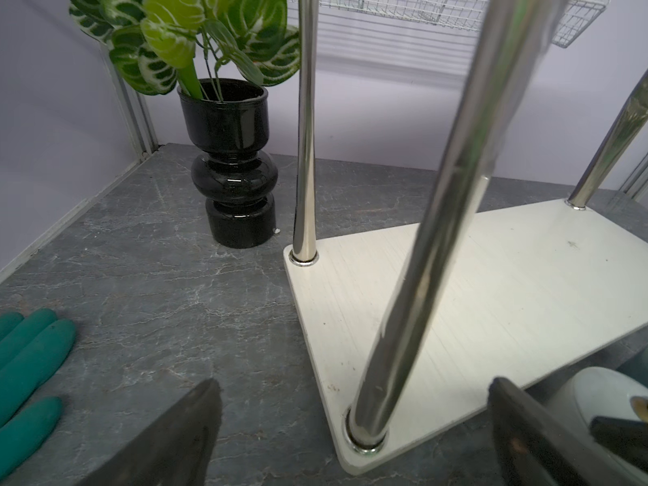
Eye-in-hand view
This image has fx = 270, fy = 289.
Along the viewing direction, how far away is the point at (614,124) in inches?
12.9
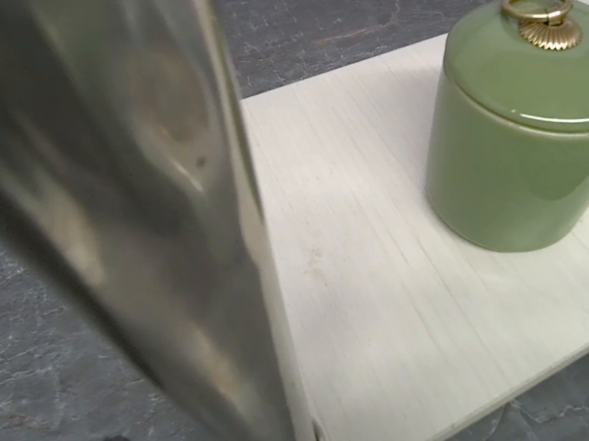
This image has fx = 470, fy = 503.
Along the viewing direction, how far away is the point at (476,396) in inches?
6.7
